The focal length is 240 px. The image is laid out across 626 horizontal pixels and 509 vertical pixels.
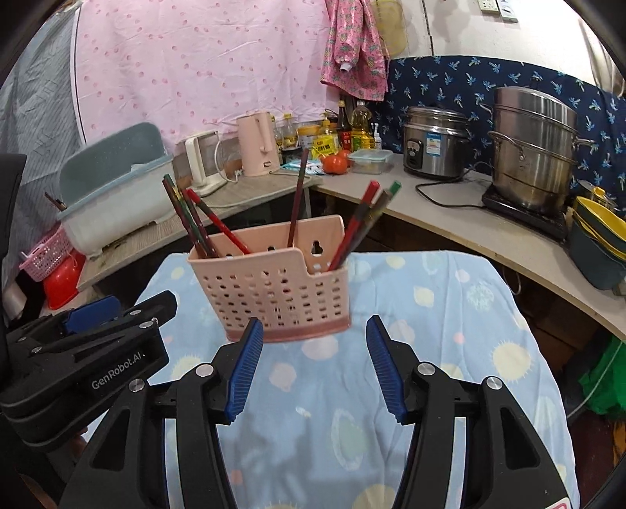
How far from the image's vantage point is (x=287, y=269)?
0.263m

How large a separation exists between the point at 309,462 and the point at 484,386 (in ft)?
0.712

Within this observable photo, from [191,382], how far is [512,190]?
741 millimetres

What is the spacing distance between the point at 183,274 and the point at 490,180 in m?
1.124

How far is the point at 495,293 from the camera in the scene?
31.9 centimetres

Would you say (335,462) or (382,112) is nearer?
(335,462)

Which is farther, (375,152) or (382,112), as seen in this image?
(382,112)

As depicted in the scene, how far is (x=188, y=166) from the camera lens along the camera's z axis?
2.635 ft

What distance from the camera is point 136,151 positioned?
1.951 feet

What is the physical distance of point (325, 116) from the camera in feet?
3.465

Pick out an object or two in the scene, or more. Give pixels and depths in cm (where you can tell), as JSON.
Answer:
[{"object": "rice cooker", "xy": [434, 145], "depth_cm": 67.6}, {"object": "steel steamer pot", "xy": [536, 148]}]

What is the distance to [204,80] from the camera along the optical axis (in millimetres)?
664

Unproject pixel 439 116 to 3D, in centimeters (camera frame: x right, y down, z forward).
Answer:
(41.7, -49.0, 62.4)

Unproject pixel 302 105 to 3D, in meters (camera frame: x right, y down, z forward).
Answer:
(-0.060, -0.782, 1.023)

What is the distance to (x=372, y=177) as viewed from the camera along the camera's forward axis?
0.814 meters

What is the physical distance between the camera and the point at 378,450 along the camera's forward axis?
0.628ft

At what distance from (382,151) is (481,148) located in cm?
45.4
